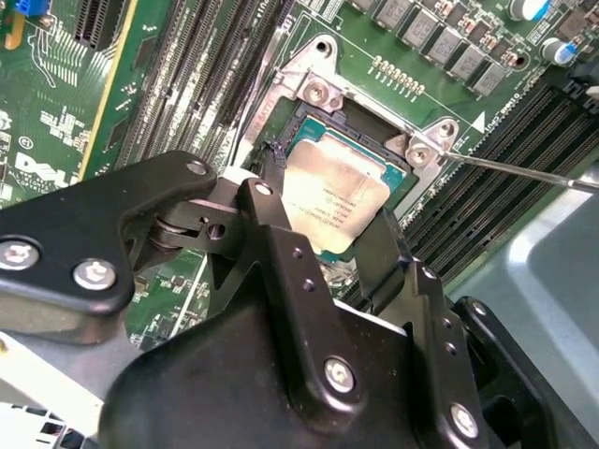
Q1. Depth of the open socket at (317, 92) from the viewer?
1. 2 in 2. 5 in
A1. 2.

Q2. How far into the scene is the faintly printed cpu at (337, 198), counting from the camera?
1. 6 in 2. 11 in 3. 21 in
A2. 1.

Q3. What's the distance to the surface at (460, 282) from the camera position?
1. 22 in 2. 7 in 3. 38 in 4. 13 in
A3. 2.

